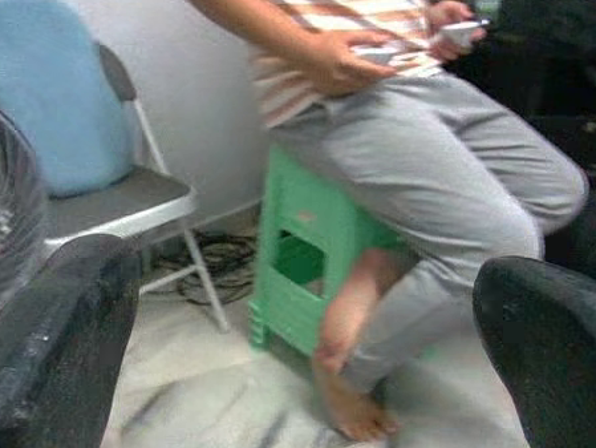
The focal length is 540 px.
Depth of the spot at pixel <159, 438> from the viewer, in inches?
about 41.9 inches

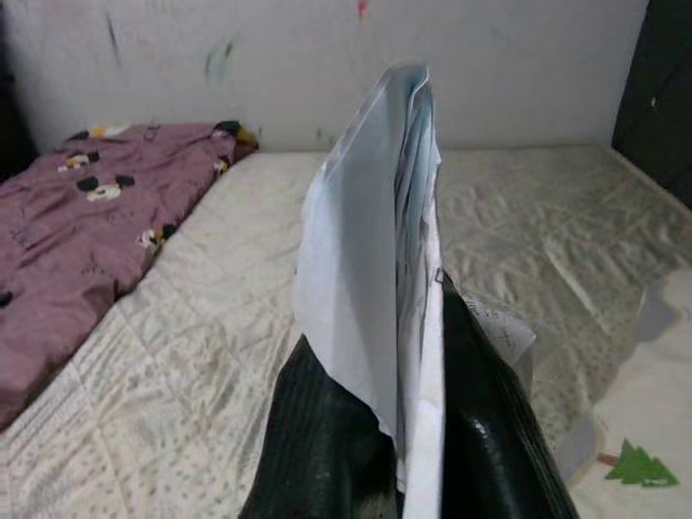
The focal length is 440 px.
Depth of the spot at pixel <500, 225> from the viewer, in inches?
about 35.1 inches

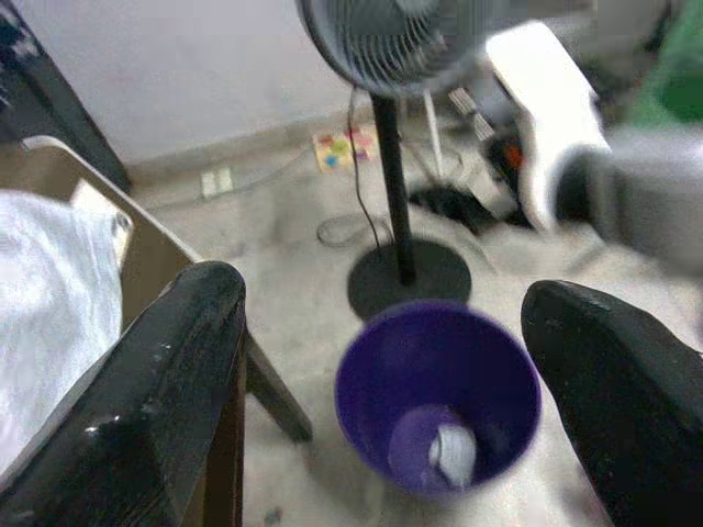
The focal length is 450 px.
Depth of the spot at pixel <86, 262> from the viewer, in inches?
about 10.1 inches

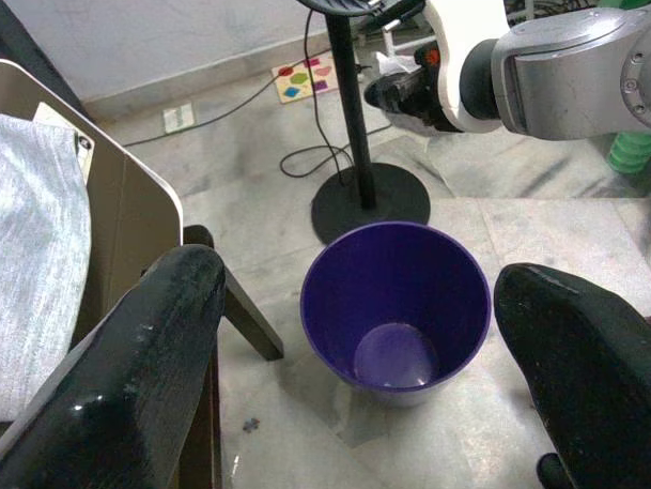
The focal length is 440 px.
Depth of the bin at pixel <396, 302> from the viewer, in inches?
about 33.3 inches

